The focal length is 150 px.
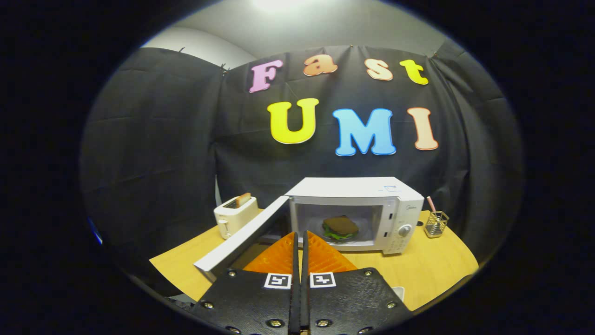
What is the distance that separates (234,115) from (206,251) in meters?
0.93

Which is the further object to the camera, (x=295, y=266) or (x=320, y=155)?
(x=320, y=155)

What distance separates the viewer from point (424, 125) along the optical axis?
626 mm

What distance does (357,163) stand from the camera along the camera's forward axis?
766 millimetres

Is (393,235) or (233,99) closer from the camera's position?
(393,235)

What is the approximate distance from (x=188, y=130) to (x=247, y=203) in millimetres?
667

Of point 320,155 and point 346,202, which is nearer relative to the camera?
point 346,202

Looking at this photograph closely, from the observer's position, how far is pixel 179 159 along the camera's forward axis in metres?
0.68

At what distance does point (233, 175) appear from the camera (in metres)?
0.93

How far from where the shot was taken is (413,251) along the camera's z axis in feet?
1.13

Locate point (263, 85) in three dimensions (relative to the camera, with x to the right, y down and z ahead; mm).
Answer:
(-256, -677, 842)

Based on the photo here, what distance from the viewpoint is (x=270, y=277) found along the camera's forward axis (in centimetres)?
6.4

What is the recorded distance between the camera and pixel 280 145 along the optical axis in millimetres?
855

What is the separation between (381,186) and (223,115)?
41.80 inches

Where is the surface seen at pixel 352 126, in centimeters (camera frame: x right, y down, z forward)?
(26.8, -28.9, 74.6)

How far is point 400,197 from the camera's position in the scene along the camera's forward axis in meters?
0.33

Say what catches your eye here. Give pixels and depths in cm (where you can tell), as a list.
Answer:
- cream toaster [234,214]: 46.5 cm
- wooden table [432,265]
- boxy white microwave [358,209]
- wire mesh pen cup [436,224]
- white door [241,237]

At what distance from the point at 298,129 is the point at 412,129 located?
659 mm
